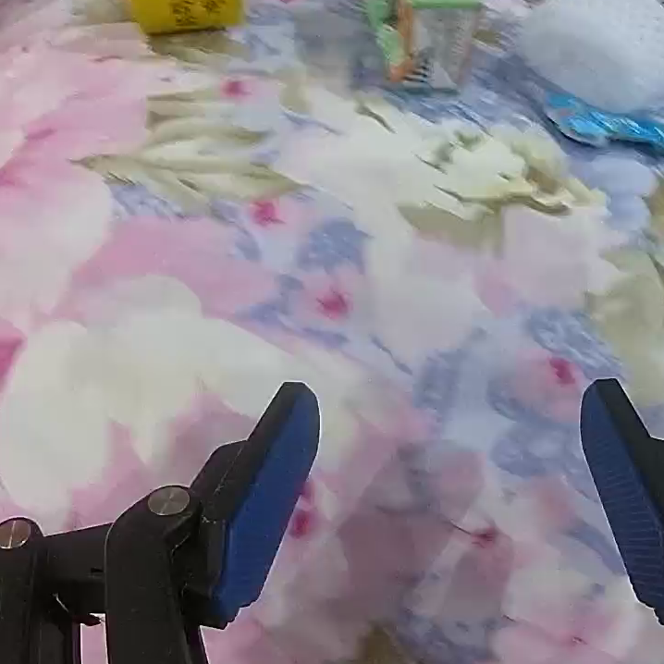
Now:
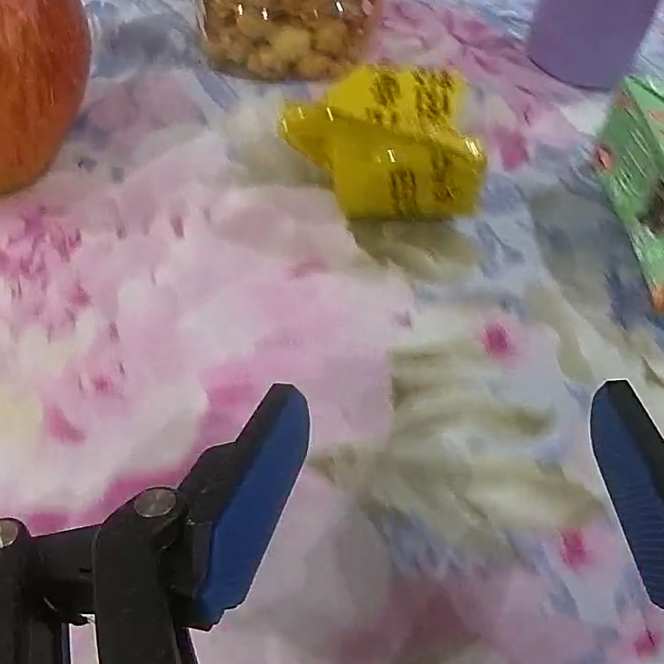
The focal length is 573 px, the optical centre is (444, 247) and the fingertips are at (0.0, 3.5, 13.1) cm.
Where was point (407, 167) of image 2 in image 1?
out of view
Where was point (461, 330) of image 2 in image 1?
[208, 84]
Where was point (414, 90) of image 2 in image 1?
out of view
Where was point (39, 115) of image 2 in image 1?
out of view
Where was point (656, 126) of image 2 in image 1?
out of view
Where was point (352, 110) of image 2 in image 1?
out of view
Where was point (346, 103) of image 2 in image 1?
out of view
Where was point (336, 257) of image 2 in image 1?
[131, 54]
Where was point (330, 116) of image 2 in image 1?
out of view
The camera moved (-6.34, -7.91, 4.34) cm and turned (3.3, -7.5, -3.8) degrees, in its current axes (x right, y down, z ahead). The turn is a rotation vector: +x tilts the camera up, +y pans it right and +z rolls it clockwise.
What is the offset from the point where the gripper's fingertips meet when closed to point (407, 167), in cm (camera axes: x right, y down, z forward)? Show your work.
In image 1: out of view, so can't triangulate
Estimated depth: about 17.6 cm
Right of the camera = (x - centre x) * depth / focal length = (407 - 444) * 17.6 / 573 = -1.1 cm
Down from the camera = (y - centre y) * depth / focal length = (167 - 247) * 17.6 / 573 = -2.5 cm
From the fingertips = (right, down, depth) - fingertips = (-1.1, -2.5, 17.6) - (0.0, 3.5, 13.1) = (-1.1, -6.0, 4.5) cm
If I closed now, would that point be between the fingertips? no
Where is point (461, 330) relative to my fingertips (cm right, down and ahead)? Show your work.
In image 1: (208, 84)
Lens distortion: too large to triangulate
Estimated depth: about 16.8 cm
Right of the camera = (x - centre x) * depth / focal length = (461 - 444) * 16.8 / 573 = 0.5 cm
Down from the camera = (y - centre y) * depth / focal length = (330 - 247) * 16.8 / 573 = 2.4 cm
From the fingertips = (right, down, depth) - fingertips = (0.5, 2.4, 16.8) - (0.0, 3.5, 13.1) = (0.5, -1.1, 3.7) cm
If I closed now, would that point be between the fingertips? no
